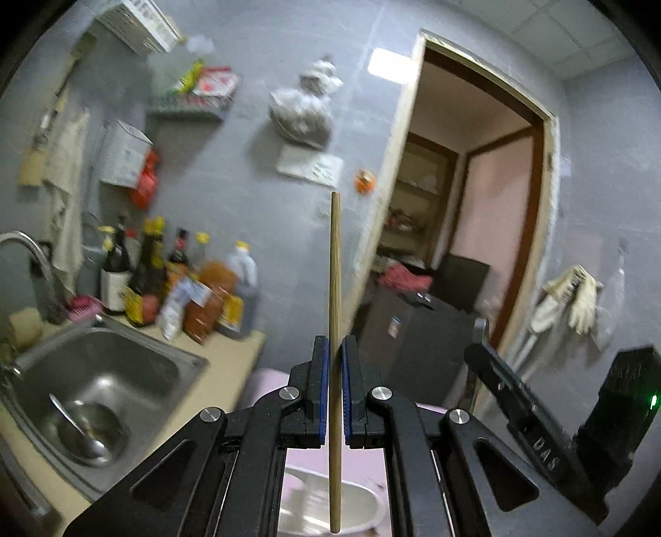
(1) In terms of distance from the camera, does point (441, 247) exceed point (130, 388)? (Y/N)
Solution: Y
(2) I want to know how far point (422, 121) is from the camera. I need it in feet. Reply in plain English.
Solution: Roughly 5.8 feet.
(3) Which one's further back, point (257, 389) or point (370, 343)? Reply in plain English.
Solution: point (370, 343)
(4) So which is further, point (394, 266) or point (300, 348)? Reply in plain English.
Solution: I think point (394, 266).
